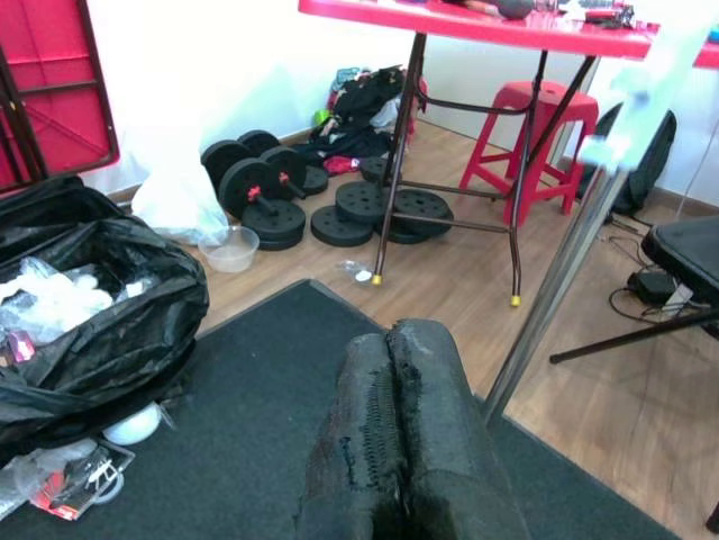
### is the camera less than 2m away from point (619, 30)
Yes.

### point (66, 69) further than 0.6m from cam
Yes.

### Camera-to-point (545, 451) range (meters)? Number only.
0.888

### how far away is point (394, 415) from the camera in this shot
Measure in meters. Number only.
0.071

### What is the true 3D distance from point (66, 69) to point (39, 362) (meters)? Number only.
0.727

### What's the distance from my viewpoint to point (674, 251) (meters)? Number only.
0.848

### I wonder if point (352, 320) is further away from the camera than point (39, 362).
Yes.

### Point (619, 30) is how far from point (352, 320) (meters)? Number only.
0.811

